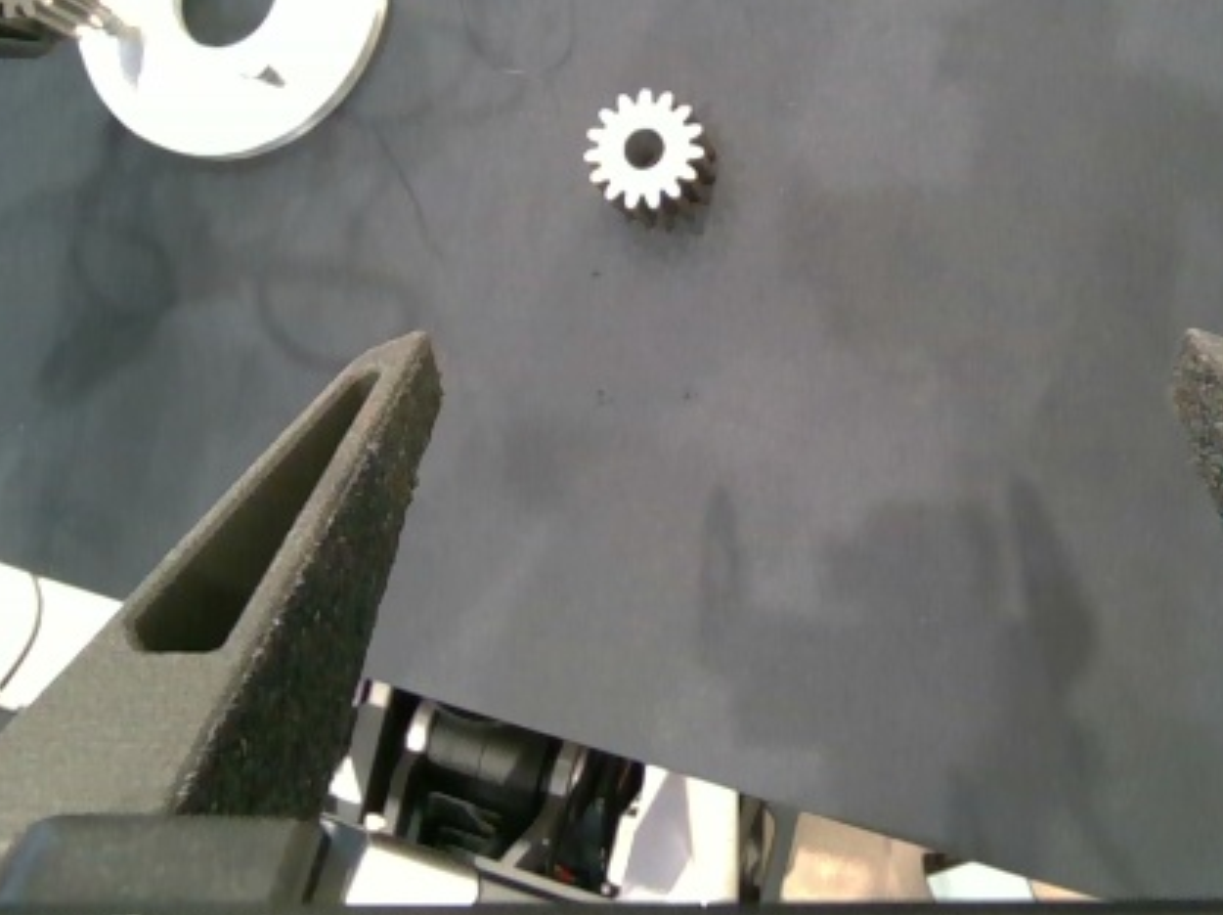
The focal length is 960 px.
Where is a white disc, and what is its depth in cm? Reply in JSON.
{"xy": [212, 101], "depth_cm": 38.0}
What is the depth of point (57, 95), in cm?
40.4
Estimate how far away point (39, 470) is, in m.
0.390
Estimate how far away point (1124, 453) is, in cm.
31.4
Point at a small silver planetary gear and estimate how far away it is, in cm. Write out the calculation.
Location: (655, 156)
Edge pixels: (602, 190), (700, 124)
Apparent size = sqrt((700 - 602)^2 + (190 - 124)^2) = 118 px
True size: about 4.0 cm
Depth = focal length * true size / apparent size = 960 * 4.0 / 118 = 32.5 cm
